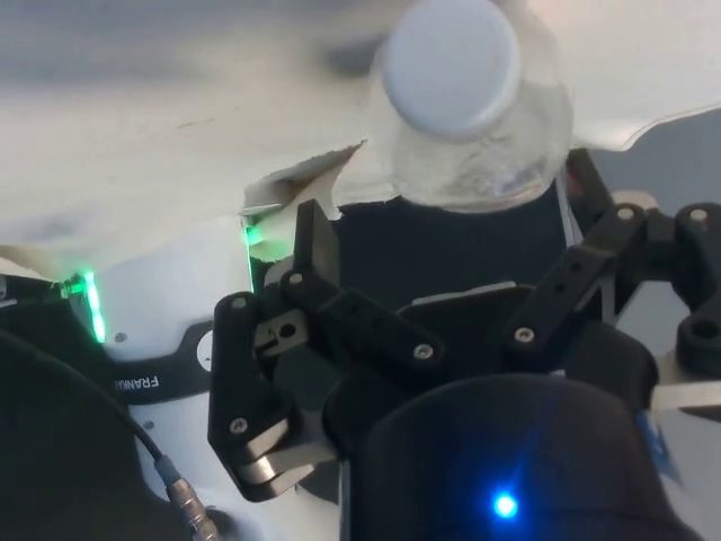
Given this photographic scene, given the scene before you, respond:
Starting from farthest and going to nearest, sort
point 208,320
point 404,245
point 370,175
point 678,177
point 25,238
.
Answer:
point 678,177 → point 404,245 → point 370,175 → point 208,320 → point 25,238

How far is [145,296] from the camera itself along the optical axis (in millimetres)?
543

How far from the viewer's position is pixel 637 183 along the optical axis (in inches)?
49.32

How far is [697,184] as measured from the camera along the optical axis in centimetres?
119.7

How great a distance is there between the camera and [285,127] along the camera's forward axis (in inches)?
13.69

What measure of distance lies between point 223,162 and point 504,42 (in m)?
0.27

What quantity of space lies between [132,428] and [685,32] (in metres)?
0.48

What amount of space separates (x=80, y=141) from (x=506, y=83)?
0.655ft

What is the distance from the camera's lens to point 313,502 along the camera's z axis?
0.61 meters

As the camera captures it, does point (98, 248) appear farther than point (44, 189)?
Yes

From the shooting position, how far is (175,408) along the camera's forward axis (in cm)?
55.5

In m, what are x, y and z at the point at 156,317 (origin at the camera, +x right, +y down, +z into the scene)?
(-0.164, 0.028, 0.545)

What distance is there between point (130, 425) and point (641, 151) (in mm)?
1025

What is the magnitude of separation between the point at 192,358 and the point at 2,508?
37.7 centimetres

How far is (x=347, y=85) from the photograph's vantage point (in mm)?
286

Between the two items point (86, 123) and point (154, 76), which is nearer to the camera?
point (154, 76)

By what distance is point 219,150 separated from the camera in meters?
0.37

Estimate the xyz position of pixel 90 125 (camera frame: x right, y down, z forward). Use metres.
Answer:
(-0.106, -0.061, 0.270)

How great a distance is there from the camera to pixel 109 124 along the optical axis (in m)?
0.27

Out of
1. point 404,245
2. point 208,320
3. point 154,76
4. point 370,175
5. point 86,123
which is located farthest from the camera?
point 404,245

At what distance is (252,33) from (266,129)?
0.14 meters

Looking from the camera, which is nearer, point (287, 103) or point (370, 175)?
point (287, 103)

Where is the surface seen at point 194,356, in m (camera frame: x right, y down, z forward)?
(-0.135, 0.059, 0.550)
